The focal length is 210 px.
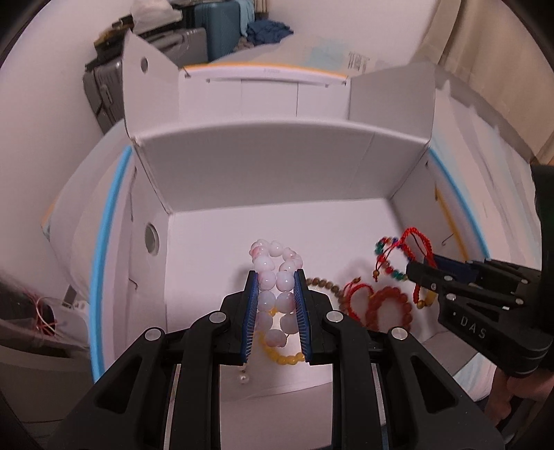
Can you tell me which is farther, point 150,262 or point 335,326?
point 150,262

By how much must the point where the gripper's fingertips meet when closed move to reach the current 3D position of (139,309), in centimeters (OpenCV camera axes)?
(-11.2, 3.3, 1.0)

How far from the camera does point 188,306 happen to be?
0.199m

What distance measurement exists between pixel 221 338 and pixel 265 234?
18.3 centimetres

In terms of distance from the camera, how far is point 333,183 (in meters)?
0.253

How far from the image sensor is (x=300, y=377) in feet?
0.571

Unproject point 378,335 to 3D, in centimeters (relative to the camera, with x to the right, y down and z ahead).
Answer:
(4.0, 4.2, 6.7)

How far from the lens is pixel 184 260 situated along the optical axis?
8.76 inches

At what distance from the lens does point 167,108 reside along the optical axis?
0.813 feet

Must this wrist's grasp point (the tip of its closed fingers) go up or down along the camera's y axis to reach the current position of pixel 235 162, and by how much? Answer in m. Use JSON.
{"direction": "up", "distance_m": 0.098}

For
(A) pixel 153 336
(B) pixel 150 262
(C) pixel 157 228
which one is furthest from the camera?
(C) pixel 157 228

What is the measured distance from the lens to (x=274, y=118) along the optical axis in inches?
6.76

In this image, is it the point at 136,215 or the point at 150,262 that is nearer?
the point at 136,215

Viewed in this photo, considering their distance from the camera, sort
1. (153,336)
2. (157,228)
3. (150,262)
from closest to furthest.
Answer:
(153,336)
(150,262)
(157,228)

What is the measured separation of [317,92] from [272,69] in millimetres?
101

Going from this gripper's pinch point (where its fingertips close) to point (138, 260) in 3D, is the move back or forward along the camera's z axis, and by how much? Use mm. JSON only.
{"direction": "forward", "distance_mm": 24}

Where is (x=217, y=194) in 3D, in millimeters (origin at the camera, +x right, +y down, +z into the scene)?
(-66, -37, 236)

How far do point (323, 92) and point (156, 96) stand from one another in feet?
1.025

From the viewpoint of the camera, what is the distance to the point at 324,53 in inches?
27.05

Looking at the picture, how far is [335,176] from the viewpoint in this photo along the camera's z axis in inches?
9.56

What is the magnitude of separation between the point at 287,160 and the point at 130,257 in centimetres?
17.3

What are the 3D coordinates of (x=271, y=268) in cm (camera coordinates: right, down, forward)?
(-0.2, 2.3, 11.9)

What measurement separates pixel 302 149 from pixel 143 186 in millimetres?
160

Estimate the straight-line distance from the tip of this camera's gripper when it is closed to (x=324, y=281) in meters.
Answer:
0.109

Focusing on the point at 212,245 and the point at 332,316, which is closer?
the point at 332,316

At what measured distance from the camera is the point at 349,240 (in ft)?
0.842

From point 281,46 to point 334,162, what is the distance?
34.92 inches
